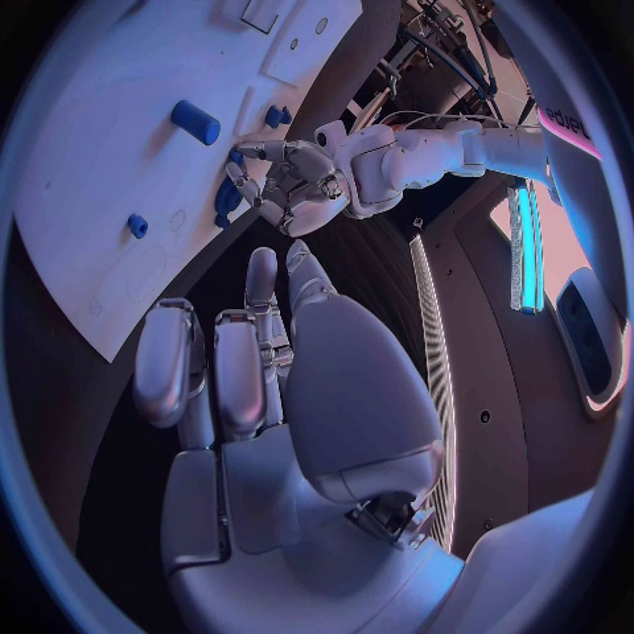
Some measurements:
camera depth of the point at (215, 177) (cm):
19
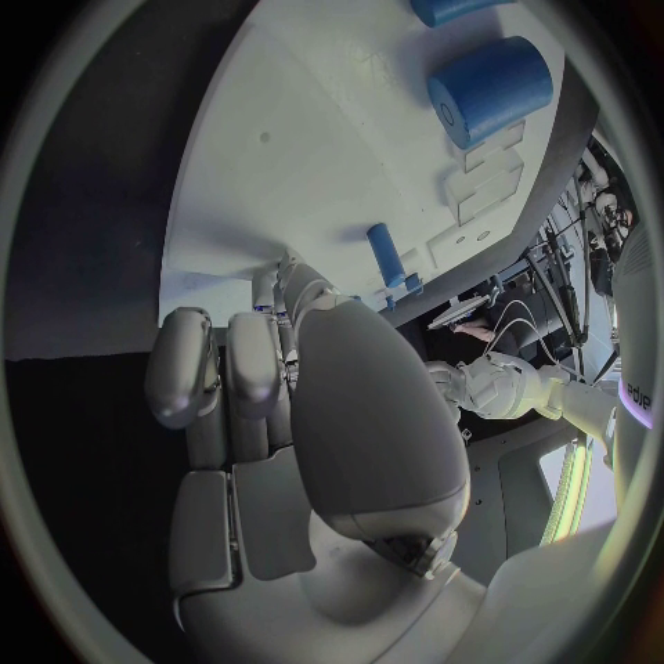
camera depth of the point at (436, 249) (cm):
20
